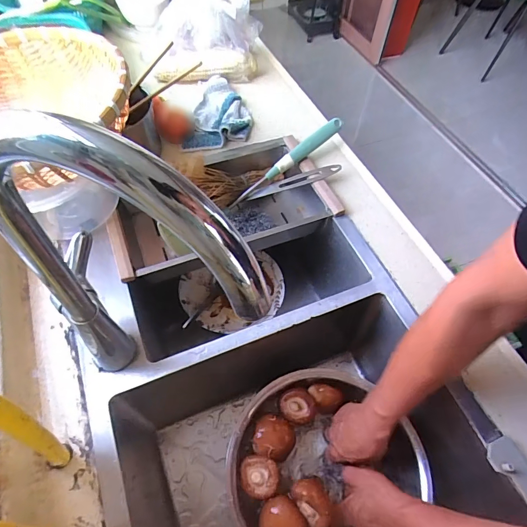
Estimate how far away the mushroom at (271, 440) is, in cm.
54.4
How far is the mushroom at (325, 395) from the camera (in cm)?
57.1
